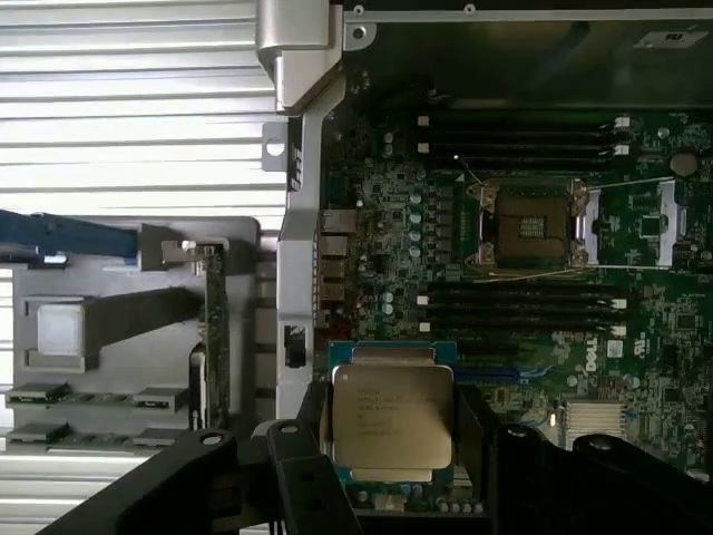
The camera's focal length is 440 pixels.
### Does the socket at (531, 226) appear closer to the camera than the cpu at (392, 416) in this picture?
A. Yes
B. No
B. No

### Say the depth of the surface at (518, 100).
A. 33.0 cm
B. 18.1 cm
A. 33.0 cm

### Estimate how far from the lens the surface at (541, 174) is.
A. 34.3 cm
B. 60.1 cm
A. 34.3 cm

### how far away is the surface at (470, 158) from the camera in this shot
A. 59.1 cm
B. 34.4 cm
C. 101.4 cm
B. 34.4 cm

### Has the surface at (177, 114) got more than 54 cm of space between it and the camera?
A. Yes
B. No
B. No

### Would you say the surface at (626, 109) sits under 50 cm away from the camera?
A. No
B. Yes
B. Yes

